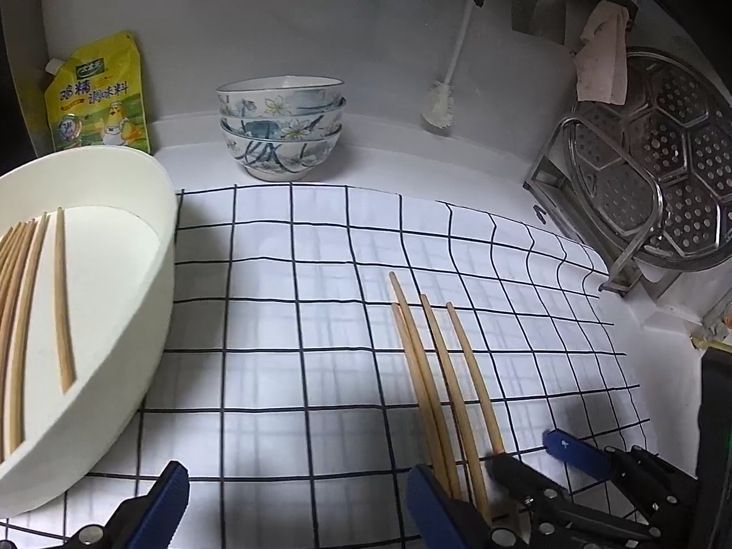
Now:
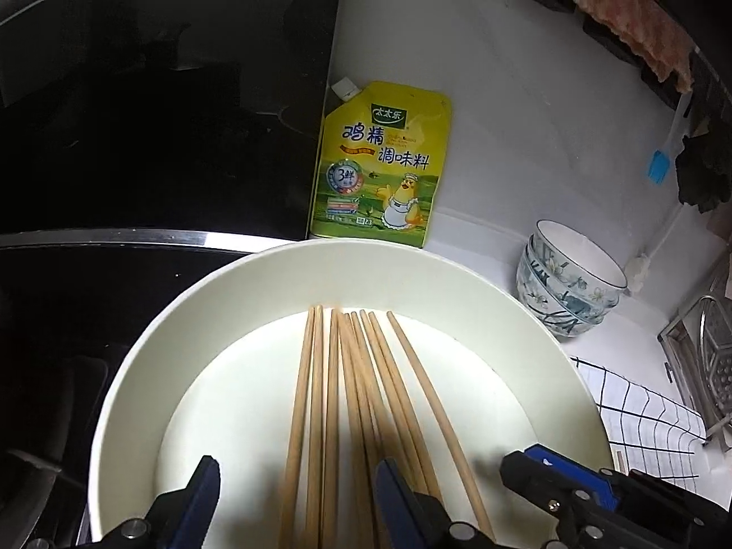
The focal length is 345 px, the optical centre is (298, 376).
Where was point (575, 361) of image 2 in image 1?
[288, 187]
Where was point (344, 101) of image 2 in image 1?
[55, 75]
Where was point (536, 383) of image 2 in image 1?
[154, 206]
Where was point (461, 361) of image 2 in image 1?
[107, 222]
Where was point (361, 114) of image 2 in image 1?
[69, 78]
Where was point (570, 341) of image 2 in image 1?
[322, 182]
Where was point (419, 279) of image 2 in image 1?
[64, 174]
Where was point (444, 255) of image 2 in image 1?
[175, 153]
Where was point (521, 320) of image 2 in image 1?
[127, 160]
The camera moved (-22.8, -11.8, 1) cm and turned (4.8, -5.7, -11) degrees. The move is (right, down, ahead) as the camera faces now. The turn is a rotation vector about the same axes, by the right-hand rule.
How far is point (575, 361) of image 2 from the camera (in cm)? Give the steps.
Same point in image 1: (288, 187)
Lens distortion: too large to triangulate
Depth: about 25.9 cm
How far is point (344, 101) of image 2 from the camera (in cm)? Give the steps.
Same point in image 1: (55, 75)
Lens distortion: too large to triangulate
Depth: about 23.9 cm
